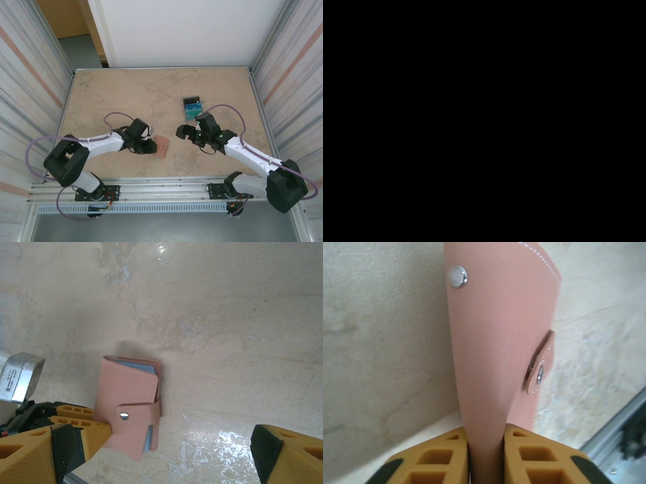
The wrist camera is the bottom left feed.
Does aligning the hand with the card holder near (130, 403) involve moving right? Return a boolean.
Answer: False
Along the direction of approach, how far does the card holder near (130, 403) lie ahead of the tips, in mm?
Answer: 100
